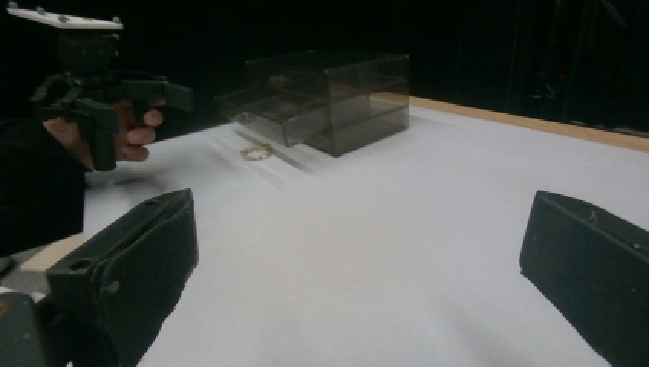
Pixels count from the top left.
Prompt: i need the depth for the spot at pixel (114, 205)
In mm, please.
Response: Looks like 369mm.

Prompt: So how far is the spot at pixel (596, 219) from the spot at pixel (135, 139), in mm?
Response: Around 424mm.

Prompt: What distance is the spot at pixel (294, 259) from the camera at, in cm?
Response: 25.3cm or so.

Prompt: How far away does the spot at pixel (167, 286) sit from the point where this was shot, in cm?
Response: 7.9cm or so.

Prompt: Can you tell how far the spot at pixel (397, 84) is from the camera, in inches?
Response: It's about 16.9in away.

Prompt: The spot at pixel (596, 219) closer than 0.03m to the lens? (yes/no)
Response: no

